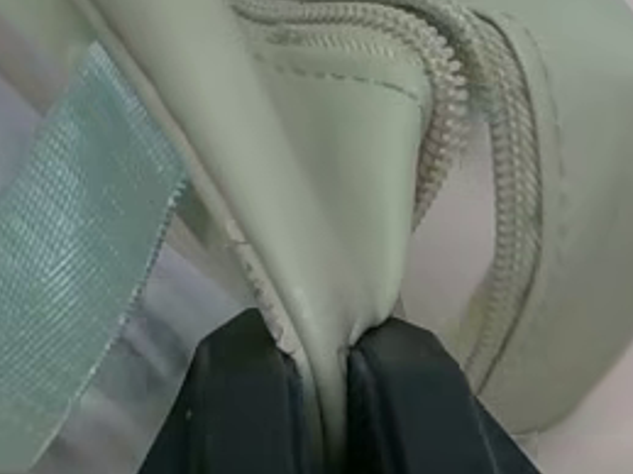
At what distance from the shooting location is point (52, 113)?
0.10 meters

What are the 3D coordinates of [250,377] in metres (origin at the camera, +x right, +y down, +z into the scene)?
(-0.005, 0.011, 0.076)

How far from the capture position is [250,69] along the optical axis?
0.10 meters

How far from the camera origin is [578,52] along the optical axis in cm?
11.9

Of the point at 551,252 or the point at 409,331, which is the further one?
the point at 551,252

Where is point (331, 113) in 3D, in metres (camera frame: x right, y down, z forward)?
(0.001, -0.013, 0.102)

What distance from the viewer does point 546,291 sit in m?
0.12

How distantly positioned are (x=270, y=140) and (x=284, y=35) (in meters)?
0.02

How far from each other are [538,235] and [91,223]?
0.05m

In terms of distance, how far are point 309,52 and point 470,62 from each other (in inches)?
0.70

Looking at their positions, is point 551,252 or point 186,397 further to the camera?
point 551,252

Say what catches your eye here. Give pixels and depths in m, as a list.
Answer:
- shiny green webbing strap (20, 301): 0.110 m

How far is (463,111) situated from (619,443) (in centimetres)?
18.8

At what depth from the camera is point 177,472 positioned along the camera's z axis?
0.230 feet

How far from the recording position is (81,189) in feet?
0.33

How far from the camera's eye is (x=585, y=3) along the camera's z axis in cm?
12.5

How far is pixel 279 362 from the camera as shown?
79 millimetres
